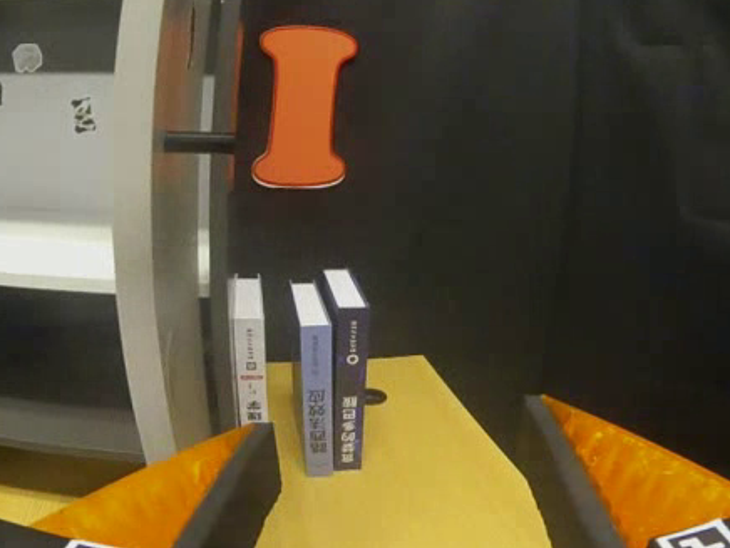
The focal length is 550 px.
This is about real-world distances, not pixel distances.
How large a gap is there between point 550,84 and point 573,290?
0.506 metres

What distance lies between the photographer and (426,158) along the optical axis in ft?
3.264

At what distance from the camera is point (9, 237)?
1.725ft

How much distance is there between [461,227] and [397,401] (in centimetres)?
40.7

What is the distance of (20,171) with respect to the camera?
0.658 m

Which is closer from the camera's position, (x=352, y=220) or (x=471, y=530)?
(x=471, y=530)

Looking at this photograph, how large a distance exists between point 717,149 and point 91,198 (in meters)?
1.041

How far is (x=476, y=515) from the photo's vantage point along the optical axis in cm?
60.9

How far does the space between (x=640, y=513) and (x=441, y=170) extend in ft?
3.174

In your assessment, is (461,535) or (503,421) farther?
(503,421)

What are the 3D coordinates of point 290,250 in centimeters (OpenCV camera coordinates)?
(-13.8, -4.7, 99.0)

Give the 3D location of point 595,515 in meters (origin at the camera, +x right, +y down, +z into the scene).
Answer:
(0.044, 0.056, 0.090)

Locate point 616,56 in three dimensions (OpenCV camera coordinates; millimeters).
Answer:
(529, -497, 941)

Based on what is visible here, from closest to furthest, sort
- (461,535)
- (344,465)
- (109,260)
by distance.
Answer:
(109,260)
(461,535)
(344,465)

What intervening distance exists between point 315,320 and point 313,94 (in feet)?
1.645

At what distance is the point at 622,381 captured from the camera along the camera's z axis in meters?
1.022

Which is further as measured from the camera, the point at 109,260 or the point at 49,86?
the point at 49,86

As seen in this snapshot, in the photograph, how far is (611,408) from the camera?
104.5 centimetres

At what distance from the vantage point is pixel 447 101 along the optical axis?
0.969 metres

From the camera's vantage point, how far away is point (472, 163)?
1.017 meters

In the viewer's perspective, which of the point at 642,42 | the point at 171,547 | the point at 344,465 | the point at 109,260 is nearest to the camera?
the point at 171,547

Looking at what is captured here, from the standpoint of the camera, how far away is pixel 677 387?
0.905 metres

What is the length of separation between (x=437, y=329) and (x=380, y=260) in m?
0.216
